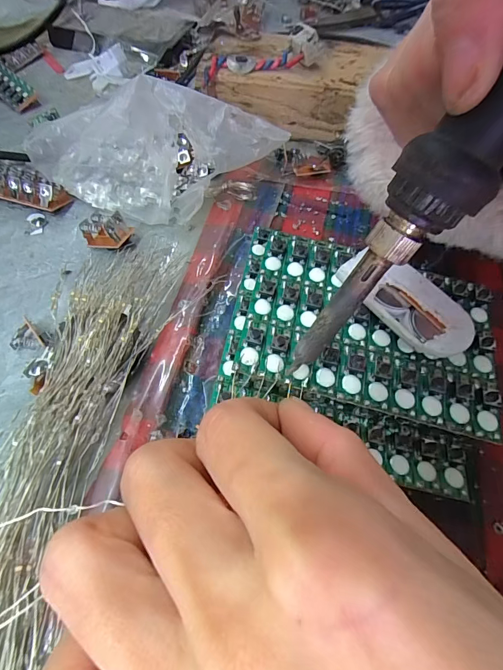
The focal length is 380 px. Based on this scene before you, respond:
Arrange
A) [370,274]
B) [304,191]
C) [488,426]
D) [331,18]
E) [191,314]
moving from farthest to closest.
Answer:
1. [331,18]
2. [304,191]
3. [191,314]
4. [488,426]
5. [370,274]

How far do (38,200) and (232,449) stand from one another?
193mm

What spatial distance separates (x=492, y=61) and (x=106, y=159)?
0.695 feet

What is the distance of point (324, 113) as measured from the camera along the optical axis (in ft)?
0.83

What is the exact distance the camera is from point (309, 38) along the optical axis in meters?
0.23

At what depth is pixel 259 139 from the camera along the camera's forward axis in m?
0.21

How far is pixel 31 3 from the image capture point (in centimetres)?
29.4

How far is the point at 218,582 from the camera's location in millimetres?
68

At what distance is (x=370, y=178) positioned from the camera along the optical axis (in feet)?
0.61

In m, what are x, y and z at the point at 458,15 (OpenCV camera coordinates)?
(0.041, -0.063, 0.073)

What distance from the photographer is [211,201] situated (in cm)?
22.7

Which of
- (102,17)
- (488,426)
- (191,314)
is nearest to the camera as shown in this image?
(488,426)

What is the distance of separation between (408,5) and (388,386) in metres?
0.49

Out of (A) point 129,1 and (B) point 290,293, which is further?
(A) point 129,1

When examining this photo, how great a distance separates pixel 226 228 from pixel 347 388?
0.380 feet

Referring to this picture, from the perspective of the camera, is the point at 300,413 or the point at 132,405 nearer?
the point at 300,413

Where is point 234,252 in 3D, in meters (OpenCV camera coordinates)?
(-0.010, -0.046, 0.205)

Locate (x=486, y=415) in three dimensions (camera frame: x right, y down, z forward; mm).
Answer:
(82, 28, 143)

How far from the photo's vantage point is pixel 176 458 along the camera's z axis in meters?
0.10

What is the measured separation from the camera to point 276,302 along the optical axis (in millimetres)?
153

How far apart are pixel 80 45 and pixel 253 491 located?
1.298ft

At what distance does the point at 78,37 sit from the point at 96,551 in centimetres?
39.6

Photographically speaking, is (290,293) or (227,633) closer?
(227,633)
